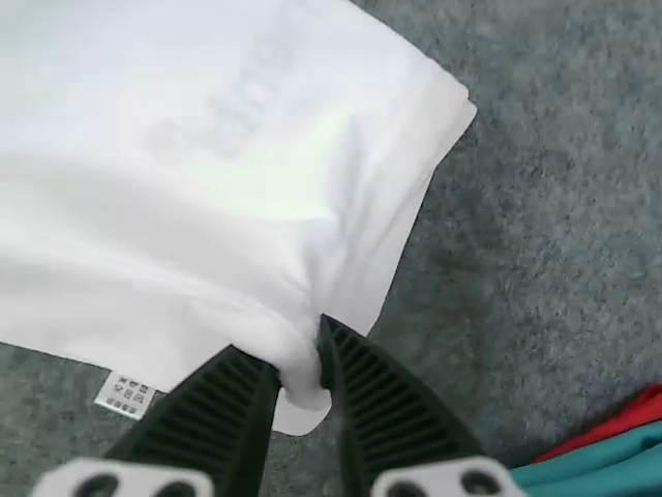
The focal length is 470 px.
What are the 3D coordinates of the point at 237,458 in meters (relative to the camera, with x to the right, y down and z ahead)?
(-0.018, 0.037, 0.082)

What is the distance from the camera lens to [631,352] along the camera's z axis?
0.226 meters

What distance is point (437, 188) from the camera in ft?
0.601

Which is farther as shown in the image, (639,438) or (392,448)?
(639,438)

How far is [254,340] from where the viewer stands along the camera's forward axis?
4.51 inches

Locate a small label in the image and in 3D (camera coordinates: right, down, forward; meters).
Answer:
[126,395], at (-0.068, 0.046, 0.149)

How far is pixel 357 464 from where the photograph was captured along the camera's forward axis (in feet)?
0.266

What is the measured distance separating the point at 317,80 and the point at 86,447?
141 mm

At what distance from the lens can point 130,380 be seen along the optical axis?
5.73 inches

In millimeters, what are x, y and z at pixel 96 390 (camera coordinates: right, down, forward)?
(-78, 45, 150)

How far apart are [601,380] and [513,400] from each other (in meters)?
0.051

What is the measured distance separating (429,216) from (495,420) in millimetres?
95

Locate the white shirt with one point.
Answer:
(206, 155)

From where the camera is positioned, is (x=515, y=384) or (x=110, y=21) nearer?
(x=110, y=21)

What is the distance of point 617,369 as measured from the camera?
0.224 metres

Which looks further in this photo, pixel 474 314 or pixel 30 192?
pixel 474 314

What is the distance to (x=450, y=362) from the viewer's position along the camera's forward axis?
0.633ft

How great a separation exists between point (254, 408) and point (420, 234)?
0.354ft

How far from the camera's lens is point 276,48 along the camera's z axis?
150mm
